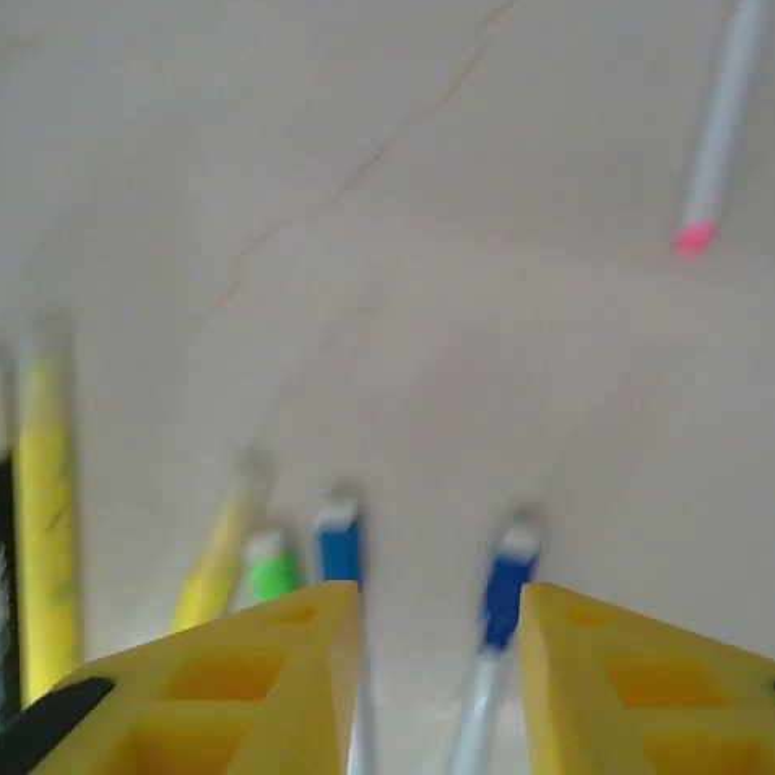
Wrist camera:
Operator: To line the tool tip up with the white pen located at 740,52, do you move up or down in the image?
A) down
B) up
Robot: B)
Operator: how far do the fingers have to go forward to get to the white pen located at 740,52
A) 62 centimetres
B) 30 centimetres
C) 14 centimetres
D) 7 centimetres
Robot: C)
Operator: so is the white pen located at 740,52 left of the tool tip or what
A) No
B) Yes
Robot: A)
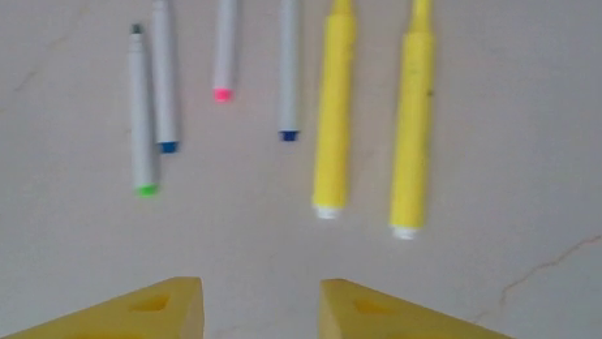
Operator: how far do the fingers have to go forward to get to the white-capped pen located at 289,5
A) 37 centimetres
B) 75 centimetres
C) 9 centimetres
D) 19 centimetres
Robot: D)
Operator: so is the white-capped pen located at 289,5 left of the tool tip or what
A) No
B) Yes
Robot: A)
